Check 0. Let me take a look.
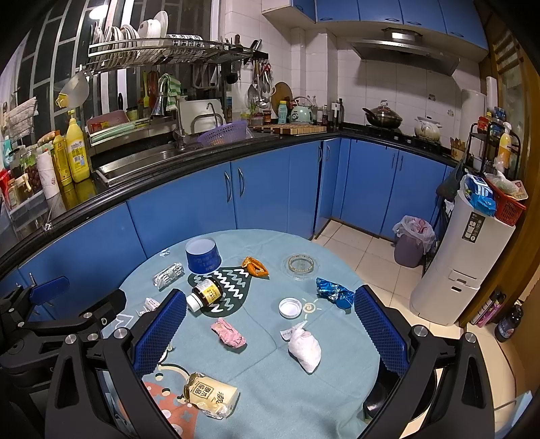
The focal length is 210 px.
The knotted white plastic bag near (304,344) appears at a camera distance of 26.6cm.
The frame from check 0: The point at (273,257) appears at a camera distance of 48.6cm.
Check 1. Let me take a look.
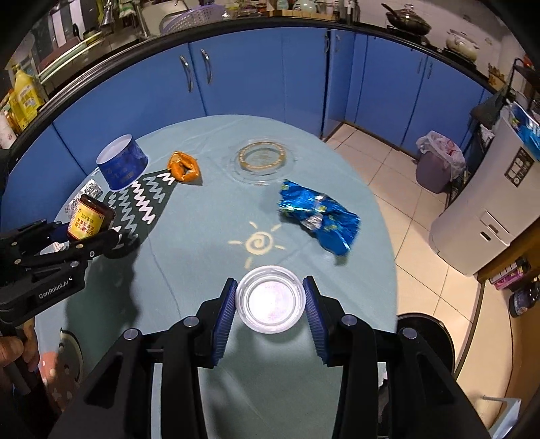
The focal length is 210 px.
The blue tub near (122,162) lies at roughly 22.6cm from the camera.
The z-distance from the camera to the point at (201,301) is 15.9cm.
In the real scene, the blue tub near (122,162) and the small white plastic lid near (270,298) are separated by 27.1cm, point to point.
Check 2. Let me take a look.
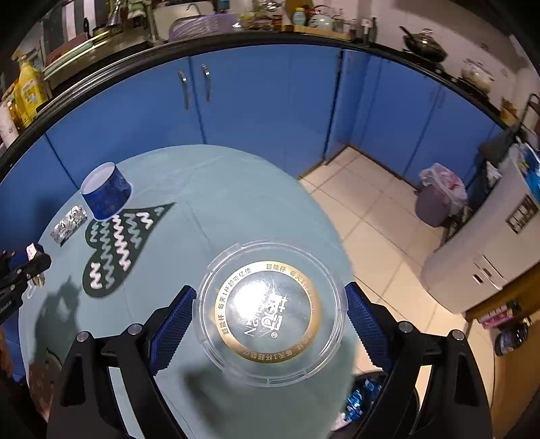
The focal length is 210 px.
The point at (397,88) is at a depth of 82.0cm.
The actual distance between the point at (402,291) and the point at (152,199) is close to 97.5cm.
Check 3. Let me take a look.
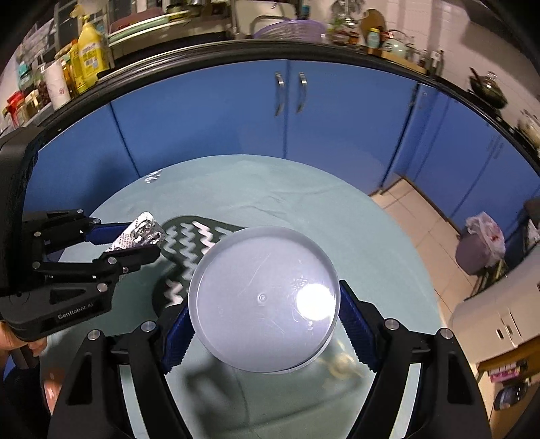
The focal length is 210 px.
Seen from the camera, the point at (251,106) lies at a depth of 40.4cm.
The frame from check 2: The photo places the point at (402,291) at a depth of 77.0cm.
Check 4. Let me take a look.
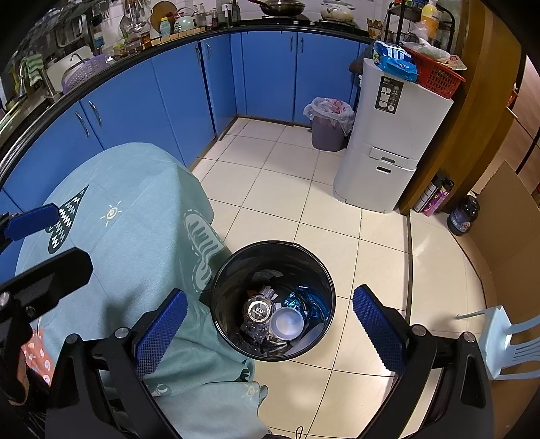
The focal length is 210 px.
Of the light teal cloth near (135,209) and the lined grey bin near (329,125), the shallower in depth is the light teal cloth.
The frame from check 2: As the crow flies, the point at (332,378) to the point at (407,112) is 132.8cm.
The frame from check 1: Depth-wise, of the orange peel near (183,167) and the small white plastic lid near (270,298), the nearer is the small white plastic lid.
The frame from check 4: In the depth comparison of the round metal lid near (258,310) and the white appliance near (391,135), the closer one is the round metal lid.
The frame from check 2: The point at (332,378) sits 13.8cm from the camera.
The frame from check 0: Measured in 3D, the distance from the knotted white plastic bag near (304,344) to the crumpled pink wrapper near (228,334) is 11.9cm.
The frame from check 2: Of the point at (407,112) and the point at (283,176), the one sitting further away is the point at (407,112).
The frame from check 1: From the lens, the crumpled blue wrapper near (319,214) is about 17.3cm away.
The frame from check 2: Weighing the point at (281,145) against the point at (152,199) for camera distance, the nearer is the point at (152,199).
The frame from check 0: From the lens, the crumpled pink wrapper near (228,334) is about 29.0cm away.
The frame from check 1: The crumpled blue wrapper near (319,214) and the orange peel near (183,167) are 19.0cm apart.
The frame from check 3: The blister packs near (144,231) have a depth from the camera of 14.7cm.
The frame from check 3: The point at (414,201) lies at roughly 114.4cm from the camera.
